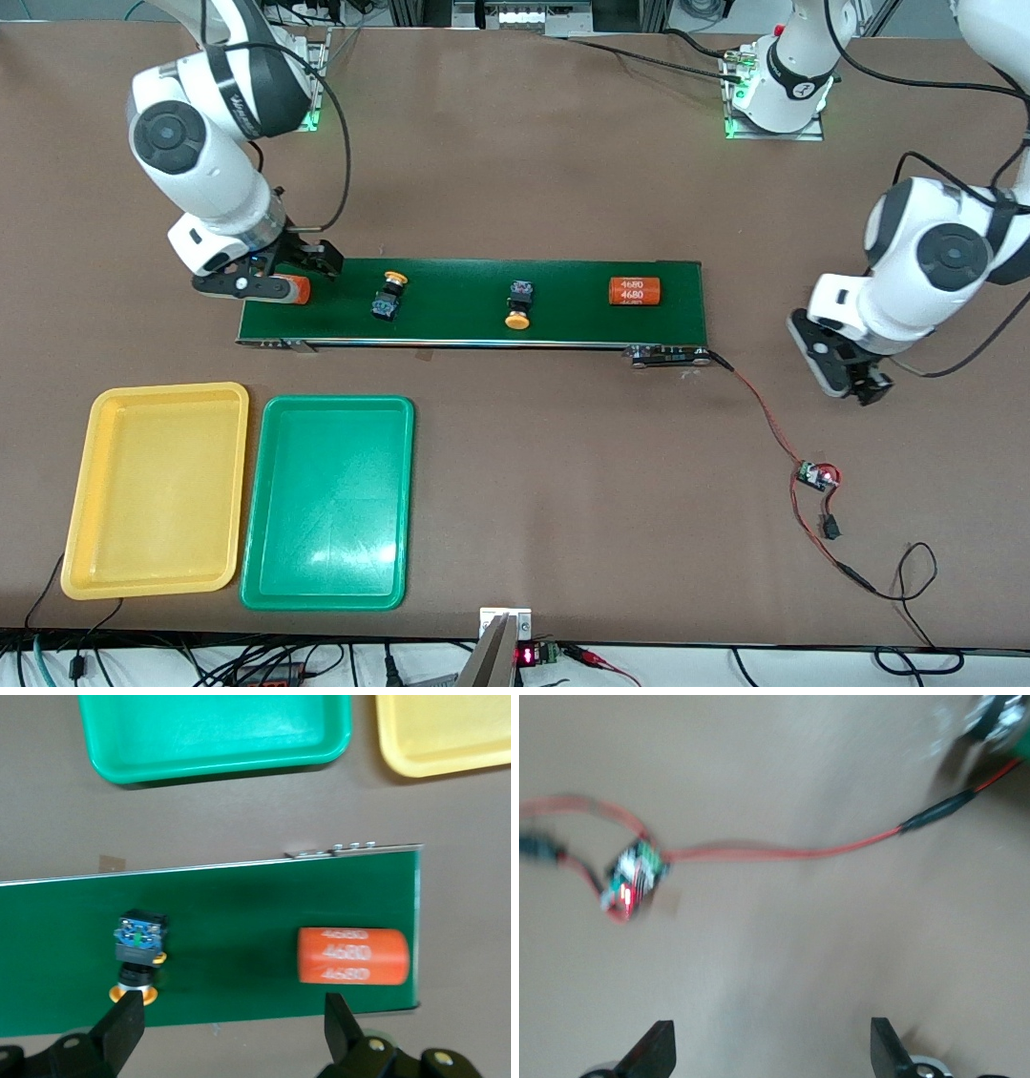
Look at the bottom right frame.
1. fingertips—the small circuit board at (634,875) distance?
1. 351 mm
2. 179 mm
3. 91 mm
2.
